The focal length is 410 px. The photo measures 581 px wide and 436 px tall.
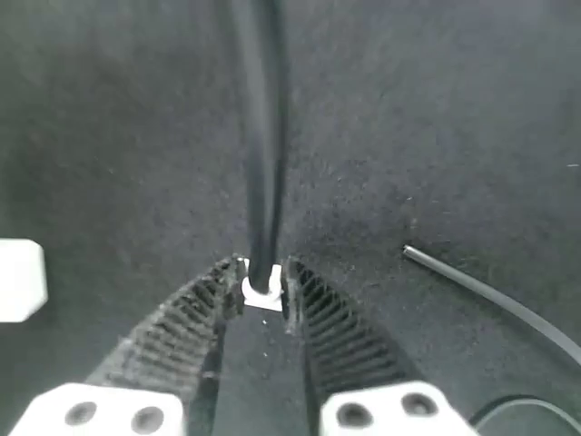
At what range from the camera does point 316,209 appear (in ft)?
0.55

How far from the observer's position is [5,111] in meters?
0.16

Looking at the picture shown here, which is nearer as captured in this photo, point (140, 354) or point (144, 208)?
point (140, 354)

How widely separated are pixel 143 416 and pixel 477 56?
162 millimetres

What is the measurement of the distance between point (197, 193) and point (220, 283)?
0.219ft

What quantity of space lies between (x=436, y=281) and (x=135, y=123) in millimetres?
139

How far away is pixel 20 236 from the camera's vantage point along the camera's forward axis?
6.78 inches

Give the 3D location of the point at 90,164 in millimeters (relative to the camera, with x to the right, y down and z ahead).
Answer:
(-85, -22, 167)

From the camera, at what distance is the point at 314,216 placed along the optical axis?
169 mm

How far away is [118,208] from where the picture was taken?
17.0cm

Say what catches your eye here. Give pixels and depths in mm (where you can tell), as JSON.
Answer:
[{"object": "white socket block", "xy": [17, 280], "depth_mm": 165}, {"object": "thin loose wire", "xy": [491, 295]}]

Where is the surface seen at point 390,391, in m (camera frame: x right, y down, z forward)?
(0.017, 0.033, 0.078)

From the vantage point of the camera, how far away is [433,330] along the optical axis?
17.8 cm

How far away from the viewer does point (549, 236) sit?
0.17 metres

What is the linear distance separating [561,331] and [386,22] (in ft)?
0.49

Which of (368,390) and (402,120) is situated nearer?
(368,390)

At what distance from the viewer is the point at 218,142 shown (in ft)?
0.54
